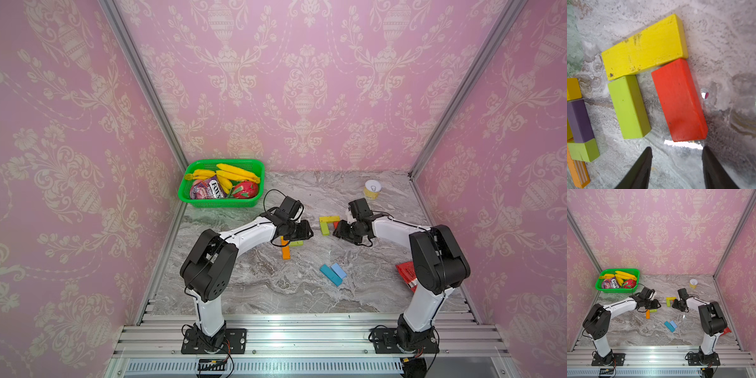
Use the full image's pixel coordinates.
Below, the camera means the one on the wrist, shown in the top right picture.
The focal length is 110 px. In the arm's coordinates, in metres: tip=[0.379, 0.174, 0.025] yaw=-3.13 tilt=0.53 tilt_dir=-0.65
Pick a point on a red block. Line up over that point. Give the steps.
Red block: at (679, 100)
Where the gripper would land: (681, 145)
Gap right in the picture ≈ 0.005 m
Gap up in the picture ≈ 0.047 m
Picture right, in the arm's axes = (cos(yaw), sin(yaw)) = (cos(-3.13), sin(-3.13)) = (-1.000, -0.012)
Picture up, in the arm's axes = (-sin(yaw), cos(yaw)) = (0.012, -1.000)
Move = gap right × picture right + gap up × picture up = 0.005 × (-1.000, -0.012) + 0.047 × (0.012, -1.000) = (-0.004, -0.047) m
New position = tip + move = (0.379, 0.174) + (-0.004, -0.047) = (0.375, 0.127) m
Length of the move = √((-0.004)² + (-0.047)²) = 0.047 m
Lined up to begin with (within 0.02 m)? 0.047 ≥ 0.02, so no
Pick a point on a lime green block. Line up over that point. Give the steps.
Lime green block: at (629, 106)
Where the gripper would land: (681, 145)
Gap right in the picture ≈ -0.051 m
Gap up in the picture ≈ 0.036 m
Picture right, in the arm's axes = (cos(yaw), sin(yaw)) = (cos(-3.13), sin(-3.13)) = (-1.000, -0.012)
Picture up, in the arm's axes = (-sin(yaw), cos(yaw)) = (0.012, -1.000)
Move = gap right × picture right + gap up × picture up = -0.051 × (-1.000, -0.012) + 0.036 × (0.012, -1.000) = (0.051, -0.035) m
New position = tip + move = (0.379, 0.174) + (0.051, -0.035) = (0.430, 0.139) m
Length of the move = √(0.051² + (-0.035)²) = 0.062 m
Lined up to begin with (within 0.02 m)? 0.062 ≥ 0.02, so no
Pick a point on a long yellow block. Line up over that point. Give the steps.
Long yellow block: at (645, 47)
Where the gripper would land: (681, 145)
Gap right in the picture ≈ -0.026 m
Gap up in the picture ≈ 0.085 m
Picture right, in the arm's axes = (cos(yaw), sin(yaw)) = (cos(-3.13), sin(-3.13)) = (-1.000, -0.012)
Picture up, in the arm's axes = (-sin(yaw), cos(yaw)) = (0.012, -1.000)
Move = gap right × picture right + gap up × picture up = -0.026 × (-1.000, -0.012) + 0.085 × (0.012, -1.000) = (0.027, -0.085) m
New position = tip + move = (0.379, 0.174) + (0.027, -0.085) = (0.406, 0.089) m
Length of the move = √(0.027² + (-0.085)²) = 0.089 m
Lined up to begin with (within 0.02 m)? 0.089 ≥ 0.02, so no
